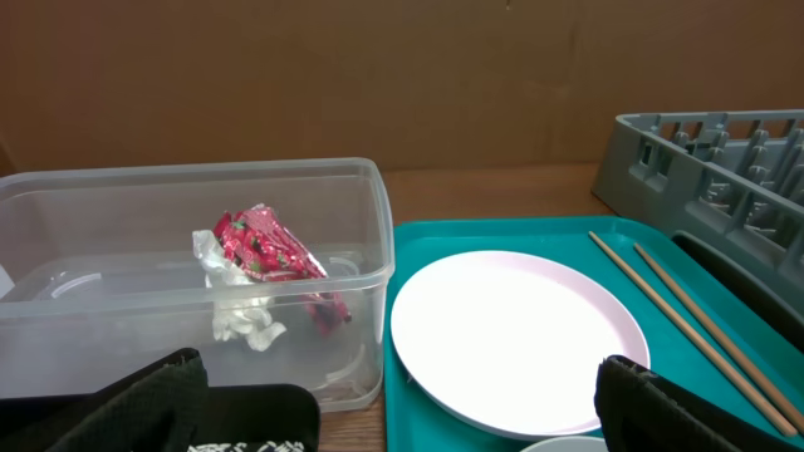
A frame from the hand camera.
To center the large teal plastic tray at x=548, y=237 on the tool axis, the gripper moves 15.9 cm to the right and 13.5 cm down.
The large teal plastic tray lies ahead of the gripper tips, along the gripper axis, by 32.6 cm.
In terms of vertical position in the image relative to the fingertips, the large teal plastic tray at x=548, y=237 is further up.
